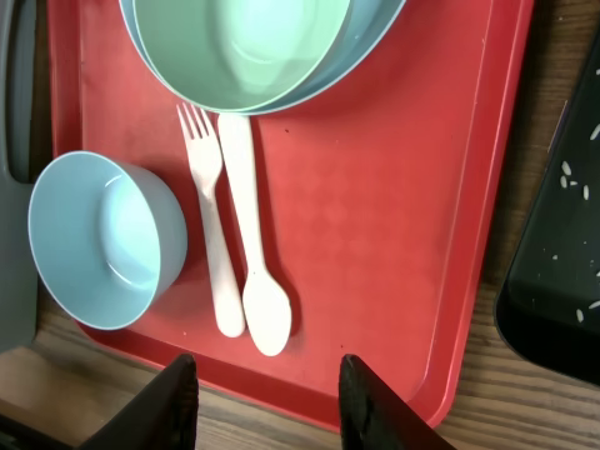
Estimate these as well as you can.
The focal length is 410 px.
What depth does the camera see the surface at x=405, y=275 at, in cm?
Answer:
23.5 cm.
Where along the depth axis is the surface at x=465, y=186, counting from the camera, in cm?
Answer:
21.5 cm.
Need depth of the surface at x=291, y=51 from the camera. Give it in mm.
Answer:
231 mm.
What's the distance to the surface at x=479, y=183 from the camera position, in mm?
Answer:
206 mm.
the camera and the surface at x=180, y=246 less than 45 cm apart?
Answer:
Yes.
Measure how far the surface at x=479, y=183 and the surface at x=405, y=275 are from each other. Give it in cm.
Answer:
6.4 cm.
